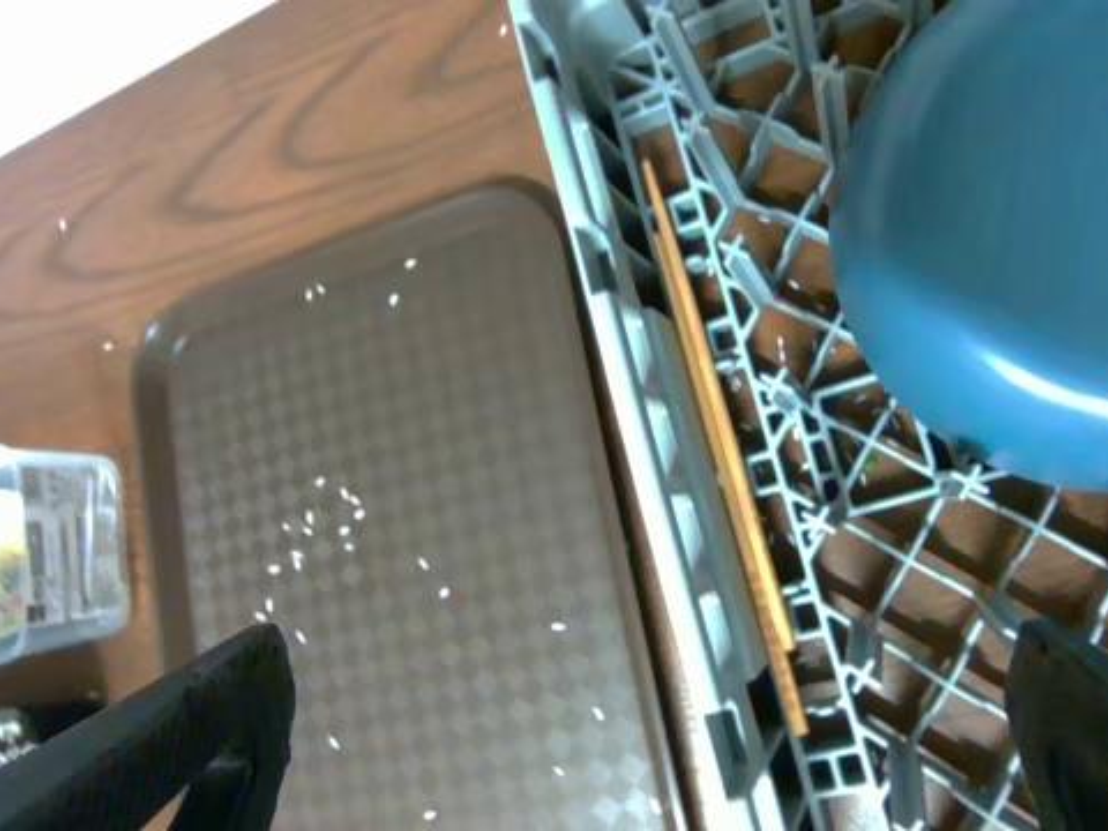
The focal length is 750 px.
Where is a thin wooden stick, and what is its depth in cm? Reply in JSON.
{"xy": [762, 578], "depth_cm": 32.6}
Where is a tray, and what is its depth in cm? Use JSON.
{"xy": [377, 481], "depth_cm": 42.1}
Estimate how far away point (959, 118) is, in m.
0.247
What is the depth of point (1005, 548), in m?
0.325
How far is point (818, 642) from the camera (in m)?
0.339
